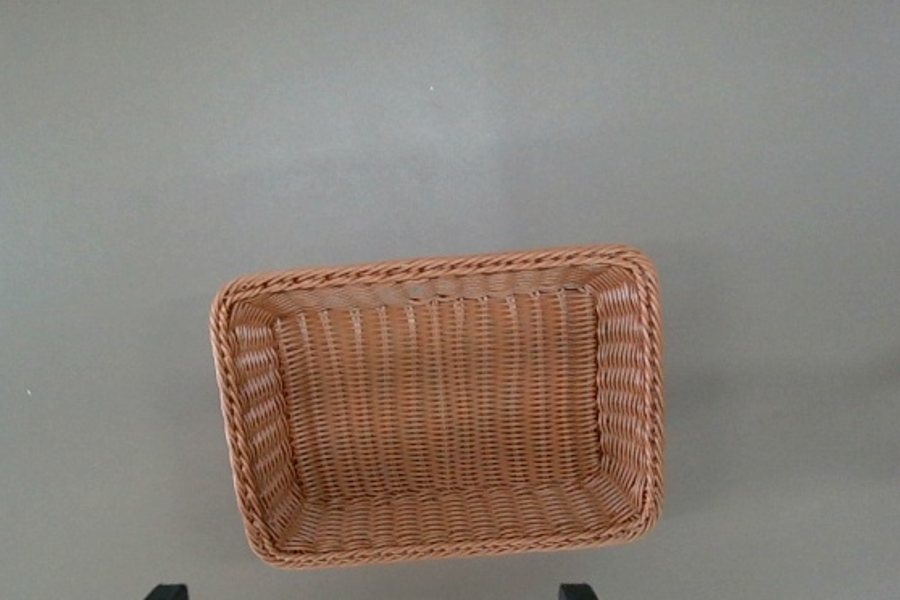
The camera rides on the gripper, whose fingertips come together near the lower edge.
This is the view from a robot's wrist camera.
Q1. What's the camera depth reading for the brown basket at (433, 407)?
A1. 21.6 inches

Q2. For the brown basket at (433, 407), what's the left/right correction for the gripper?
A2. right: 1.0 inches

